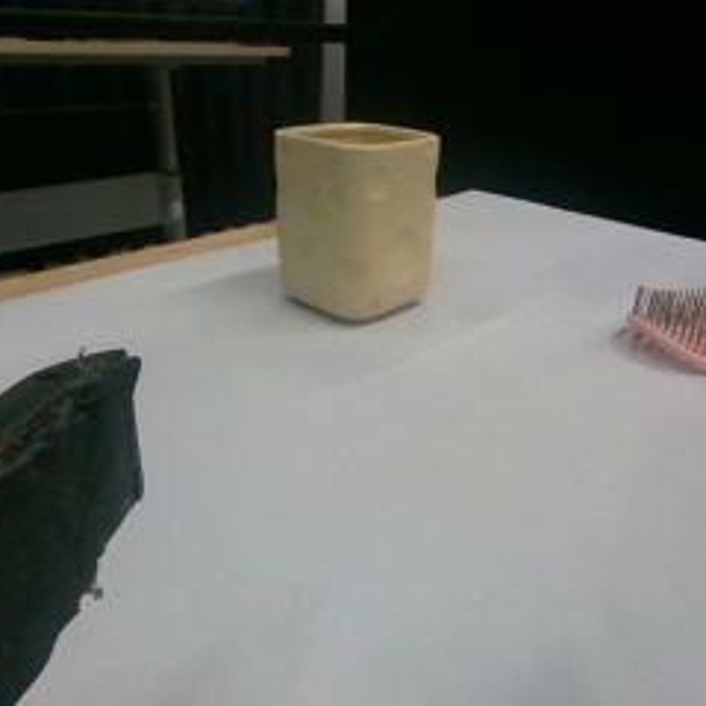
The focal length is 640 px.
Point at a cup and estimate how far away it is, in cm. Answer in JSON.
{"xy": [354, 169], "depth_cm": 35.5}
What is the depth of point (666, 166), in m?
1.16
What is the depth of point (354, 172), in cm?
35.6
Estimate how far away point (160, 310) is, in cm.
41.2
